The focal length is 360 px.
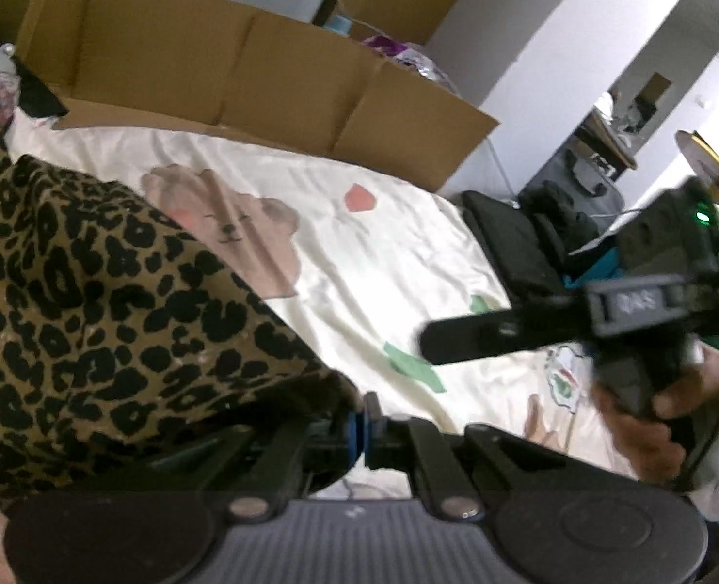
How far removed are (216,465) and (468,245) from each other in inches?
23.12

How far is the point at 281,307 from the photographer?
344mm

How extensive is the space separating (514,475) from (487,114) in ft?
2.02

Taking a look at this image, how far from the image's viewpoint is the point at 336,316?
371mm

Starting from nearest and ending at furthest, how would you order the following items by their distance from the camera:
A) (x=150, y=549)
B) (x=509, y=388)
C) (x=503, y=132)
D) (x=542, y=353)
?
(x=150, y=549)
(x=509, y=388)
(x=542, y=353)
(x=503, y=132)

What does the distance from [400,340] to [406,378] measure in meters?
0.05

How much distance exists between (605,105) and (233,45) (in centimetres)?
104.8

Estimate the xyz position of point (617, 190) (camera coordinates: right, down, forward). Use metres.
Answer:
(0.785, -0.327, 0.850)

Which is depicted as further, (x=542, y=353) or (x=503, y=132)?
(x=503, y=132)

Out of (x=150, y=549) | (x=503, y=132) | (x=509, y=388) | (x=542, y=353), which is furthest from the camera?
(x=503, y=132)

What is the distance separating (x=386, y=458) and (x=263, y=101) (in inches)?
22.97

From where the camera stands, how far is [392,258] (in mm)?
488

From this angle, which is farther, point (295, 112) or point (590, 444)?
point (295, 112)

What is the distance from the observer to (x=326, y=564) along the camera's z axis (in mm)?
43

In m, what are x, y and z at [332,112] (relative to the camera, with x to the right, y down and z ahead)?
(-0.045, -0.307, 0.550)

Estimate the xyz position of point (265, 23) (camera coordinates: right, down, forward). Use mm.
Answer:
(-141, -414, 418)

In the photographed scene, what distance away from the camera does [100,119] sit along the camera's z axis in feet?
1.33

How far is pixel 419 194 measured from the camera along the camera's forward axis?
24.74 inches

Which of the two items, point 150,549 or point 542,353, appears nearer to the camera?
point 150,549

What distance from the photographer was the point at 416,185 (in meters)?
0.68

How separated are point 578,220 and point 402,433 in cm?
84.0

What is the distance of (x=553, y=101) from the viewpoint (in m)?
0.57

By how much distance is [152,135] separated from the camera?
0.41 metres
